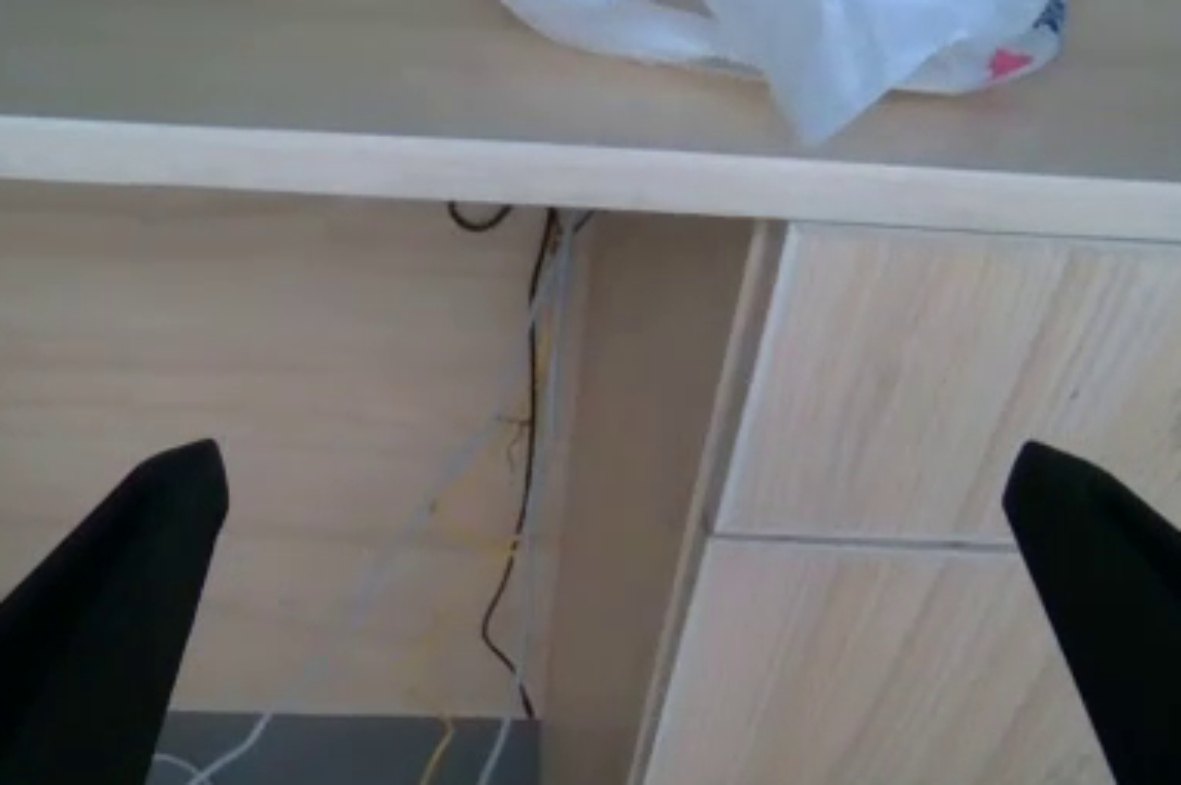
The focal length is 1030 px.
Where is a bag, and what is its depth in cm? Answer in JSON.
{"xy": [848, 16], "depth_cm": 26.0}
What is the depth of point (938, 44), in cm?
26.1
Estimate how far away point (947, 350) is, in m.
0.327
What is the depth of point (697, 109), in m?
0.304
